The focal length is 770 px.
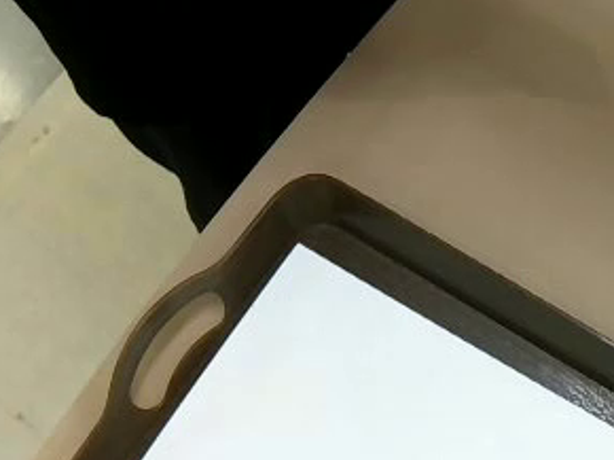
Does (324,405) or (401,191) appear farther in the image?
(401,191)

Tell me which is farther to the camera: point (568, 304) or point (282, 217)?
point (282, 217)

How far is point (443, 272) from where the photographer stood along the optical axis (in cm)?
46.5

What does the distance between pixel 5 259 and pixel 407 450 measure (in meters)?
1.349

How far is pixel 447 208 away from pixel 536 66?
0.440 feet

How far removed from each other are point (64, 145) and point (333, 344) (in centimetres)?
136.3

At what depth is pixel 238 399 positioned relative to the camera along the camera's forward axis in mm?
457

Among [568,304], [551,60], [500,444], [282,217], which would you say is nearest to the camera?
[500,444]

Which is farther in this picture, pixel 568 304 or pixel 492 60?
pixel 492 60

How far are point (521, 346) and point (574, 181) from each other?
124mm

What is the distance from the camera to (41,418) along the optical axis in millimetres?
1409

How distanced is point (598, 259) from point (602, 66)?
0.156m

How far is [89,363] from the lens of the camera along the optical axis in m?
1.442

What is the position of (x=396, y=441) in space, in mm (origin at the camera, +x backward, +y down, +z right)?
(-431, 123, 51)

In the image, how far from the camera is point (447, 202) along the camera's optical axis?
0.496 meters

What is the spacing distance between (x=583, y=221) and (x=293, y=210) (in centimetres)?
18.8

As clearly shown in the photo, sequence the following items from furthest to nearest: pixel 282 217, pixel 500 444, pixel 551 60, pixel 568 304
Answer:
1. pixel 551 60
2. pixel 282 217
3. pixel 568 304
4. pixel 500 444

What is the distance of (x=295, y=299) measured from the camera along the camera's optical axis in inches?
18.82

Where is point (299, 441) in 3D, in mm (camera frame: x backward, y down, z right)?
(-440, 124, -6)

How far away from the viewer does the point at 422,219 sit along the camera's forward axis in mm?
493

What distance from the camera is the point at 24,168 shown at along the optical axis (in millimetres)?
1664

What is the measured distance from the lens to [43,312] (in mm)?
1506

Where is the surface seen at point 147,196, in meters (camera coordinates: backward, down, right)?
(-1.580, -0.072, -0.335)
